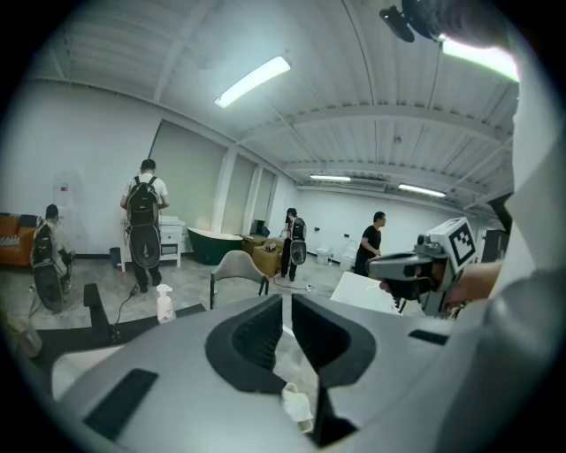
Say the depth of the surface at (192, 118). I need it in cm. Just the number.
180.1
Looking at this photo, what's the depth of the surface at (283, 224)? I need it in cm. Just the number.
495.4
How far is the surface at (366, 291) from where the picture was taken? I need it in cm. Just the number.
130.6
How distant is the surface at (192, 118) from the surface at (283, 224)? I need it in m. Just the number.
4.086
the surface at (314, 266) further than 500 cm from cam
no
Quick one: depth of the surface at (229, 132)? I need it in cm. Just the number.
240.9
